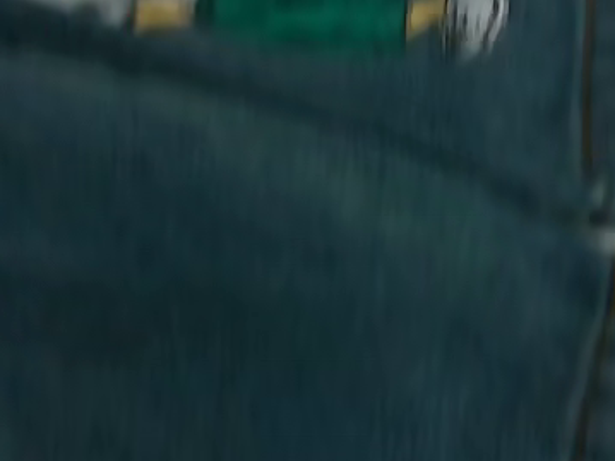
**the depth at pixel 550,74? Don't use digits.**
twenty-eight centimetres

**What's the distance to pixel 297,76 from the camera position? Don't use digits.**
twenty-eight centimetres

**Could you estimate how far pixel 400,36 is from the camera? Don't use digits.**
twenty-nine centimetres

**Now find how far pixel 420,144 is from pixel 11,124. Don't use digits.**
ten centimetres

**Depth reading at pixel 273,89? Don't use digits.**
twenty-seven centimetres

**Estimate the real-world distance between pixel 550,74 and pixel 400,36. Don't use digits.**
four centimetres

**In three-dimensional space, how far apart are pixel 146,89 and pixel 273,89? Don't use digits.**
three centimetres

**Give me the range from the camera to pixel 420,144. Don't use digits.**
twenty-seven centimetres

